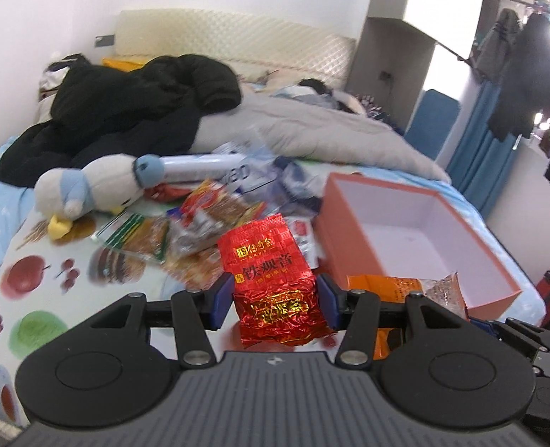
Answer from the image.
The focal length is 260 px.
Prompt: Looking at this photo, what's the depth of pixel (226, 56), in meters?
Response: 1.60 m

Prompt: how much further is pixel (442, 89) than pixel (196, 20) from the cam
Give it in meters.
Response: 0.23 m

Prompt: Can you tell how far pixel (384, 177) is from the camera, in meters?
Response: 0.83 m

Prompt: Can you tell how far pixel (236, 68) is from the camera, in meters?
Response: 1.66 m

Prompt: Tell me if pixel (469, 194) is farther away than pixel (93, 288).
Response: yep

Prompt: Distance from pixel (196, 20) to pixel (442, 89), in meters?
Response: 1.93 m

